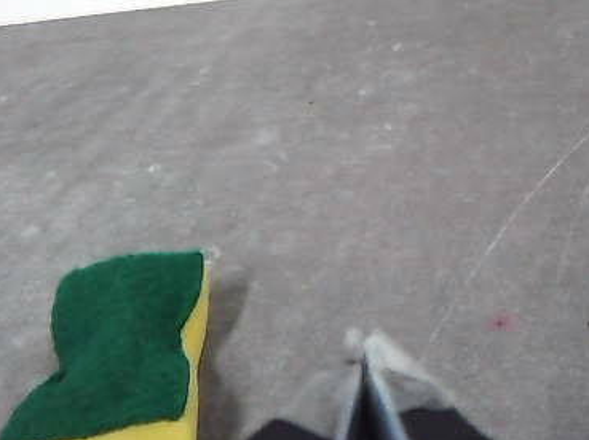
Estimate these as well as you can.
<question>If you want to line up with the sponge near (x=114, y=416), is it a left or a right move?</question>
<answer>I'd say left.</answer>
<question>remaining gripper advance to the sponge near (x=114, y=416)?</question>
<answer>9.1 centimeters in the pointing direction.</answer>
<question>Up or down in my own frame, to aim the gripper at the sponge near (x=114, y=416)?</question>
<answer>Move down.</answer>
